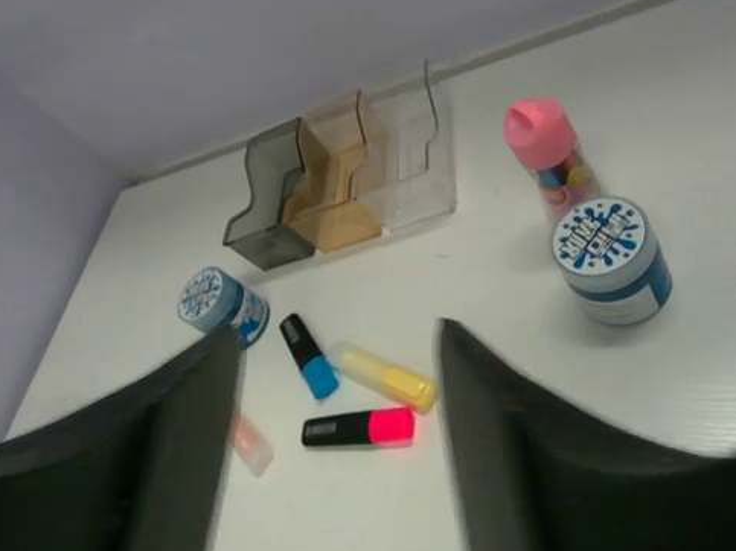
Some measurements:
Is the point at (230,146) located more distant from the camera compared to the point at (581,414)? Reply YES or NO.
YES.
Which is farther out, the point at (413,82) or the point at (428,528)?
The point at (413,82).
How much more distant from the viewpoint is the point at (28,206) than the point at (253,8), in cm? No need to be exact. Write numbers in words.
Twenty-one centimetres.
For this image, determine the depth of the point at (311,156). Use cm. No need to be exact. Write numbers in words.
Sixty-eight centimetres.
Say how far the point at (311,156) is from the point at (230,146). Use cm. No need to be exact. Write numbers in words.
Twenty-six centimetres.
